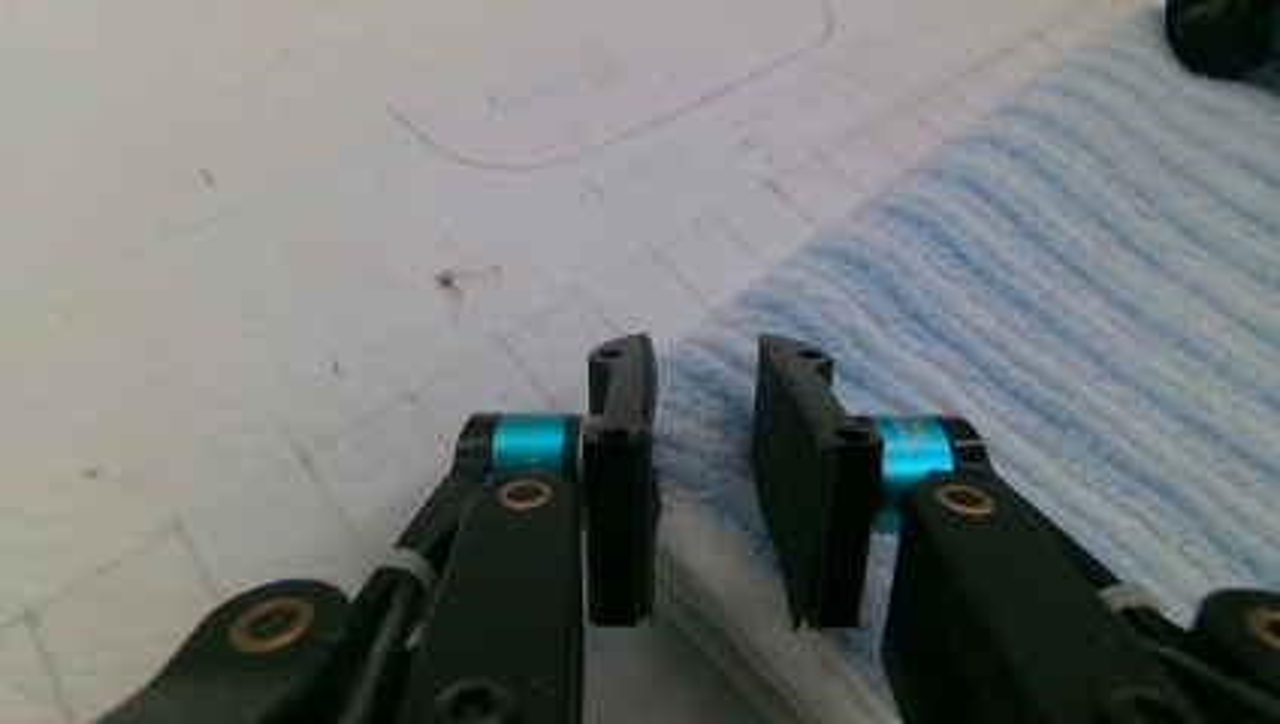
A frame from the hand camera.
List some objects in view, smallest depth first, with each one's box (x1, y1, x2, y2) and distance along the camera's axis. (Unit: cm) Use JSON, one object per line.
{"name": "black plastic object", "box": [395, 474, 583, 724], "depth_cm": 6.0}
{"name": "black plastic object", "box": [103, 579, 350, 724], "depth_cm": 6.1}
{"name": "black plastic object", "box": [882, 474, 1208, 724], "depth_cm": 6.3}
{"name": "black plastic object", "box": [580, 335, 658, 624], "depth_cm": 8.7}
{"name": "black plastic object", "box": [752, 335, 885, 627], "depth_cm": 9.0}
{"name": "blue striped towel", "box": [655, 12, 1280, 721], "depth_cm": 15.7}

